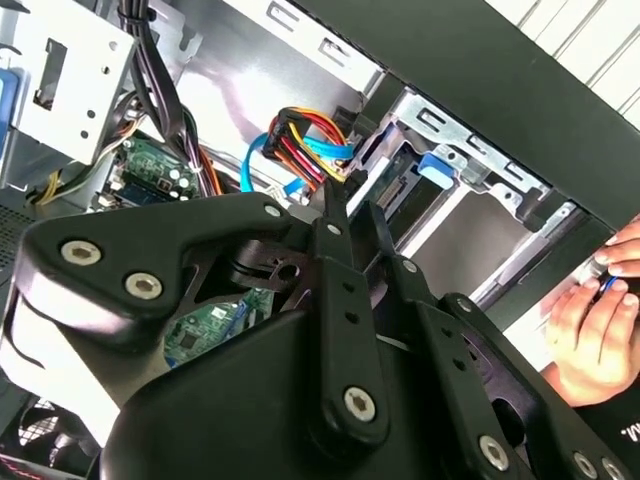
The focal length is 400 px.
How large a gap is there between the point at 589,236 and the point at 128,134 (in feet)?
1.007

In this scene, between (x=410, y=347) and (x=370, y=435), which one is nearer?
(x=370, y=435)

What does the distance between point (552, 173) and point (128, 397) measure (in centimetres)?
17.2

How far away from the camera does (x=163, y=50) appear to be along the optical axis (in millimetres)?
244

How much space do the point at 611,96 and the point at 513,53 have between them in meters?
0.247

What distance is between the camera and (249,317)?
36.9 centimetres

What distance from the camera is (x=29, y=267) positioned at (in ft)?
0.208

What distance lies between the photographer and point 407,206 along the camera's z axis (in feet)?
0.642

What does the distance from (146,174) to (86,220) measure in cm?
28.0

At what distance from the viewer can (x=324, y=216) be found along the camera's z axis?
0.128 m

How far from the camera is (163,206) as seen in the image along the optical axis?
8.9 centimetres

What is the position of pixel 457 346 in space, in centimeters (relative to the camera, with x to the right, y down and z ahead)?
(3.2, 2.5, 9.0)

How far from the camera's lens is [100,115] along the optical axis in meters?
0.163

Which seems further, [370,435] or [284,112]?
[284,112]

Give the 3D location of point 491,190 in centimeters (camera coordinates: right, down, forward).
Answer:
(8.1, -2.2, 18.6)

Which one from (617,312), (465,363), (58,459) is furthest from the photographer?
(617,312)

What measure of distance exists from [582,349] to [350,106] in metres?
0.326

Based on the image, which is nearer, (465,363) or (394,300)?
(465,363)

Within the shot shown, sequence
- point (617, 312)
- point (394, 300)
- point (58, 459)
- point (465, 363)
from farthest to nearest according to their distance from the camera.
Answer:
point (617, 312)
point (58, 459)
point (394, 300)
point (465, 363)

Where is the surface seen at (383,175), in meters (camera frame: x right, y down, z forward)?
(0.032, -0.030, 0.194)

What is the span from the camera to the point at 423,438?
0.073m

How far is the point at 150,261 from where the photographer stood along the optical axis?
0.241 ft

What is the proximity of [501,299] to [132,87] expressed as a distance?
24.0 cm
